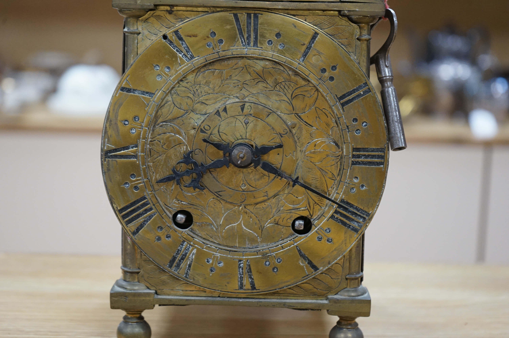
The estimated depth of the brass clock dial seen at (245, 152) from the camera is 0.455 meters.
Checking the spot at pixel (117, 116) against the spot at pixel (39, 280), the farther from the camera turns out to be the spot at pixel (39, 280).
The scene depth at the pierced steel hand seen at (219, 162) is 0.457 meters.
The scene depth at the spot at pixel (244, 64) is 0.456 meters.
The spot at pixel (165, 255) appears at a camera distance of 0.465 meters.
Straight-line distance, the spot at pixel (39, 280) to the pierced steel hand seen at (219, 162): 0.199 meters.
